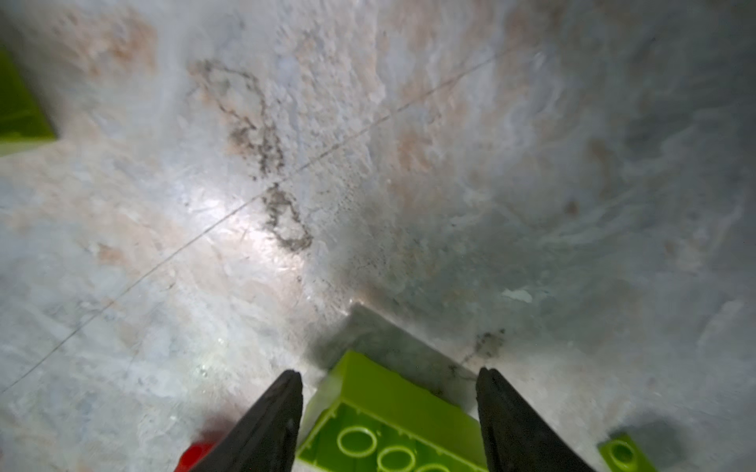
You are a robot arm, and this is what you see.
- Up or down, and how much, to bring the fingers in line with the lime green plastic brick seen at x=379, y=423 in the wrist camera picture?
- down by 0.5cm
- At what distance from the camera does the lime green plastic brick seen at x=379, y=423 appear?
- 8.9cm
